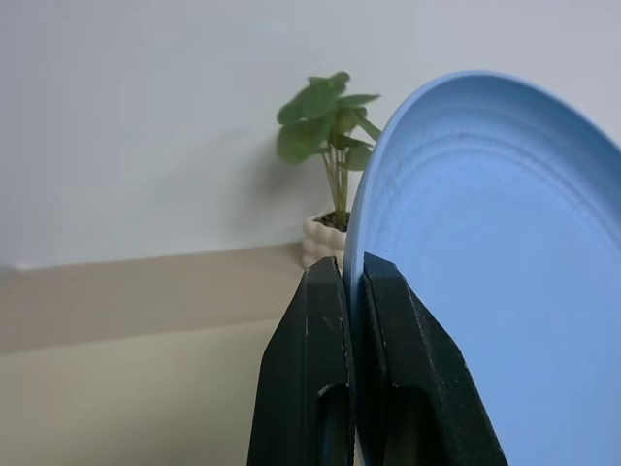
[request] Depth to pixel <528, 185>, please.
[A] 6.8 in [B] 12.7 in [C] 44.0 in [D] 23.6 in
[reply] A
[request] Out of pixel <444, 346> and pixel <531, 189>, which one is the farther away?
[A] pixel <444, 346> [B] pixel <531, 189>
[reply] B
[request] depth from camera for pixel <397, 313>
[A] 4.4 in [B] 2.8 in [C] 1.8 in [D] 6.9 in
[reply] B
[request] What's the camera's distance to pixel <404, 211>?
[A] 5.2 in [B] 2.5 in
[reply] A
